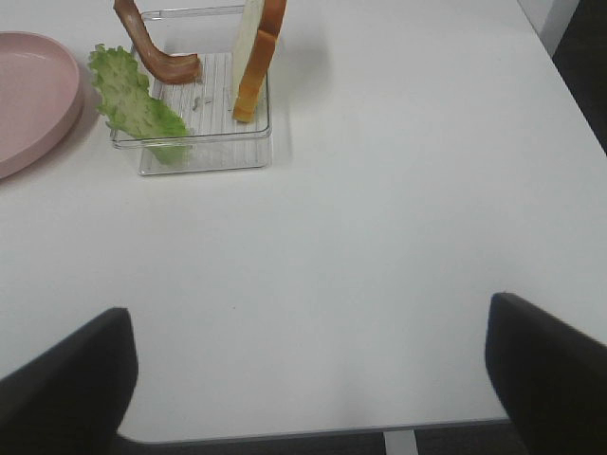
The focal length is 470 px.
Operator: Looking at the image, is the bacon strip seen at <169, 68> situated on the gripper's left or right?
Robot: Confirmed: left.
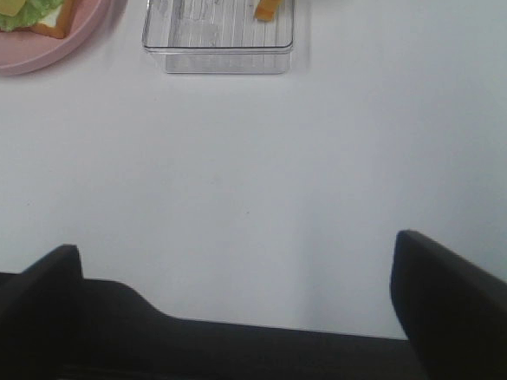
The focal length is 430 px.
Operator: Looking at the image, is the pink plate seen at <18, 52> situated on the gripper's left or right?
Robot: Confirmed: left.
